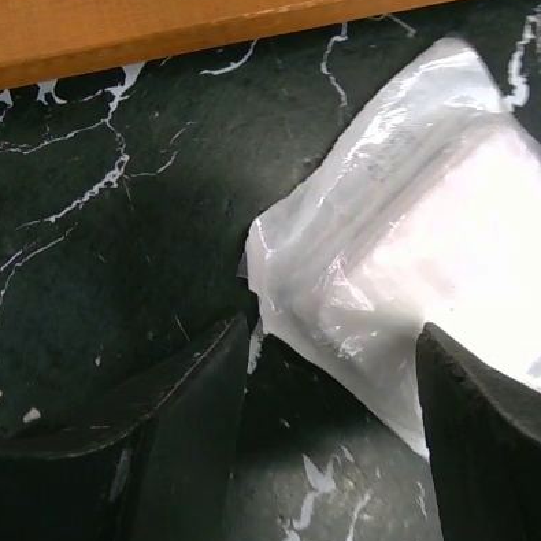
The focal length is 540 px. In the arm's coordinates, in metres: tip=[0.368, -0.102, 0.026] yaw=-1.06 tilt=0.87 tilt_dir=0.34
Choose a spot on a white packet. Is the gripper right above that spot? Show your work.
White packet: at (437, 215)
Where the gripper would land: (328, 336)
Error right in the picture ≈ 0.031 m
Error up in the picture ≈ 0.033 m
Picture right, in the arm's axes = (cos(yaw), sin(yaw)) = (cos(-1.06), sin(-1.06)) = (0.489, -0.872)
Picture up, in the arm's axes = (-sin(yaw), cos(yaw)) = (0.872, 0.489)
Move = error right × picture right + error up × picture up = 0.031 × (0.489, -0.872) + 0.033 × (0.872, 0.489) = (0.044, -0.011) m
New position = tip + move = (0.368, -0.102) + (0.044, -0.011) = (0.412, -0.113) m
Distance to move = √(0.044² + (-0.011)²) = 0.045 m
Lined up (within 0.02 m)? 0.045 ≥ 0.02, so no
